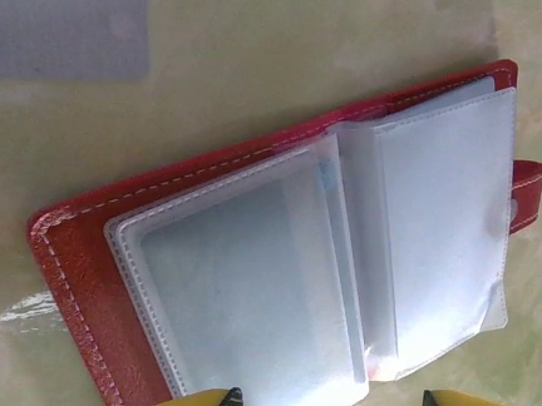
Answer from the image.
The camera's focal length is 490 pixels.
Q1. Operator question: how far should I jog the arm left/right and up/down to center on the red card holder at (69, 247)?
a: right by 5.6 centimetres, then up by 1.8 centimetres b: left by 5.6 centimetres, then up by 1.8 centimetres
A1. b

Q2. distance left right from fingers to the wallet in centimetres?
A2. Left by 0.8 centimetres.

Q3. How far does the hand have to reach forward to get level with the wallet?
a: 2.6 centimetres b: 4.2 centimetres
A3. b

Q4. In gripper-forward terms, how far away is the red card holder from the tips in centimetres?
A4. 1.9 centimetres.

